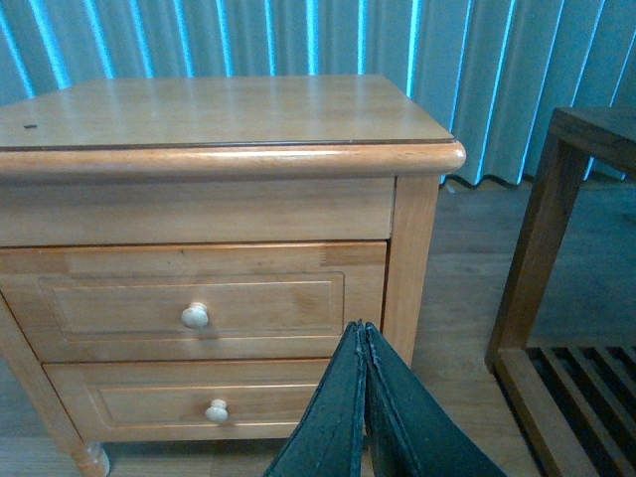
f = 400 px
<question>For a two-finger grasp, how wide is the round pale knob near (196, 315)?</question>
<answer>approx. 2.5 centimeters</answer>
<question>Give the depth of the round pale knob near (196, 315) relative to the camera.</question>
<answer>approx. 37.8 centimeters</answer>
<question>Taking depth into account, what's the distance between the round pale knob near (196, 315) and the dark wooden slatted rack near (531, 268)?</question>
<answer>approx. 51.2 centimeters</answer>
